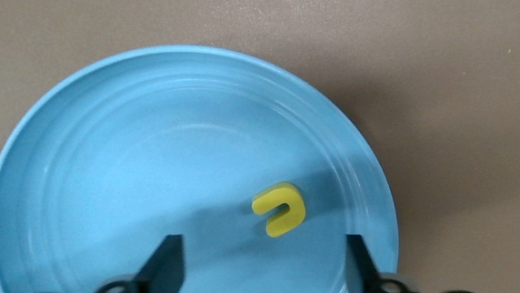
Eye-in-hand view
Aligning with the blue plate at (157, 142). Lateral correction? Vertical correction in inches?
Left by 2.2 inches and up by 1.9 inches.

Can you tell how far the blue plate at (157, 142) is from the camera in inches?
7.0 inches.

